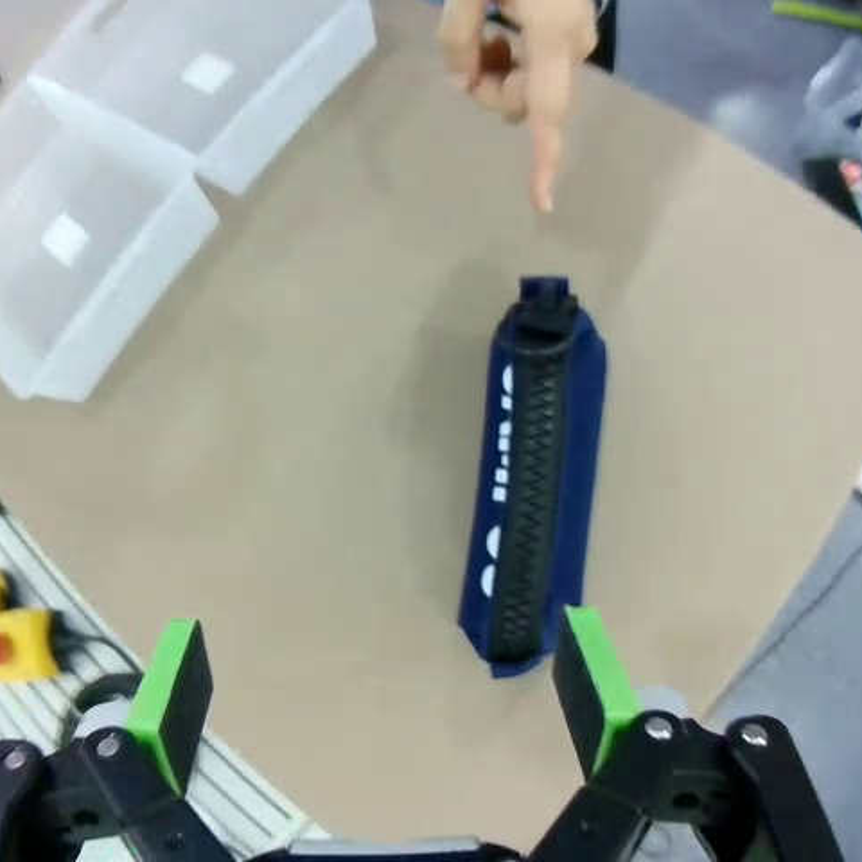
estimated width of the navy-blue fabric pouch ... 3 inches.
